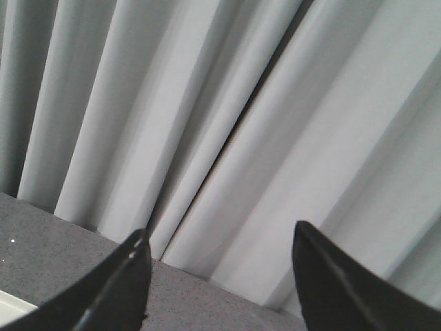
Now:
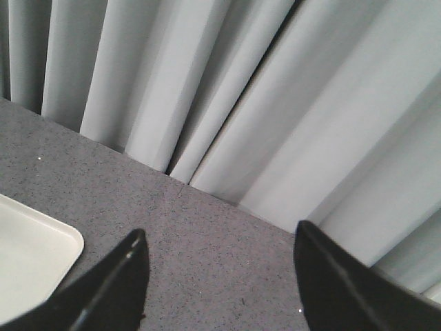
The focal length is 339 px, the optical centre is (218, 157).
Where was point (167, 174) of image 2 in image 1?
hidden
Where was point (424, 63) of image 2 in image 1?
[357, 145]
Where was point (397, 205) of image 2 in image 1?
hidden
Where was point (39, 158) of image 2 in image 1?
[13, 240]
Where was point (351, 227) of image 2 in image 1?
hidden
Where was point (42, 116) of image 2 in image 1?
[18, 199]
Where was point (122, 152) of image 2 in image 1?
[95, 231]
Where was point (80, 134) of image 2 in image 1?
[55, 215]
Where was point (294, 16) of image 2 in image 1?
[248, 110]
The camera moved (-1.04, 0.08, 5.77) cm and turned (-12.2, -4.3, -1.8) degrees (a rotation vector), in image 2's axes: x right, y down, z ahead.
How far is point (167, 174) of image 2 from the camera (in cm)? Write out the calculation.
Same point in image 1: hidden, so can't triangulate
Depth by eye ~ 69.4 cm
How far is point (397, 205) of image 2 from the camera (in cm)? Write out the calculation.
Same point in image 1: hidden, so can't triangulate
Depth by eye ~ 61.3 cm
